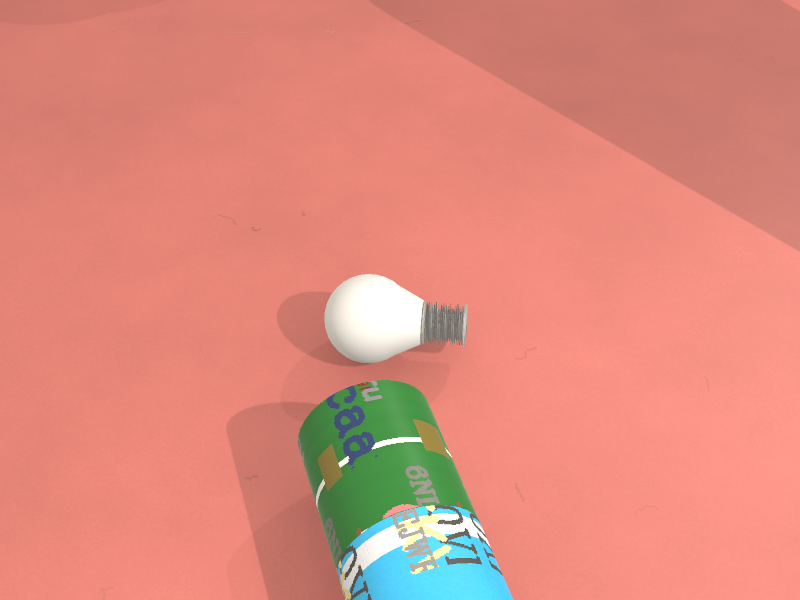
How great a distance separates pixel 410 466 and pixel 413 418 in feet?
0.049

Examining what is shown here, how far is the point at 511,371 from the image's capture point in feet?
0.965

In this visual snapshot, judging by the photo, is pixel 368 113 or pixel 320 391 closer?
pixel 320 391

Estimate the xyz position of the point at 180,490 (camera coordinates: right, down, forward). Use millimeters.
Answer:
(-54, 47, 267)

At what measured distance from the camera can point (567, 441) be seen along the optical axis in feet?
0.908

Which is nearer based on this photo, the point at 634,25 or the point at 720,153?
the point at 720,153

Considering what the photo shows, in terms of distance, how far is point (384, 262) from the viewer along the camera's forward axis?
32.6 centimetres

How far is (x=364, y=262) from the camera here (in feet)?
1.071

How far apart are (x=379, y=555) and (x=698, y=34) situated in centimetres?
28.0

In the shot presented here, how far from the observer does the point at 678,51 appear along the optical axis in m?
0.410

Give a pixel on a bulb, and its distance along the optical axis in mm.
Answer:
(387,319), 281 mm

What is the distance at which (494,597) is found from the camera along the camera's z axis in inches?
8.35

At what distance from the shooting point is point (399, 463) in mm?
231

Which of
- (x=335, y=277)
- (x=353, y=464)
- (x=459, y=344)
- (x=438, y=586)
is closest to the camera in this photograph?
(x=438, y=586)

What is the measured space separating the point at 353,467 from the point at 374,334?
0.055 metres

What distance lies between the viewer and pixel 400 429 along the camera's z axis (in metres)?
0.239

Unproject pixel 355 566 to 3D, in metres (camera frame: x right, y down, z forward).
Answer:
(-0.009, 0.055, 0.222)
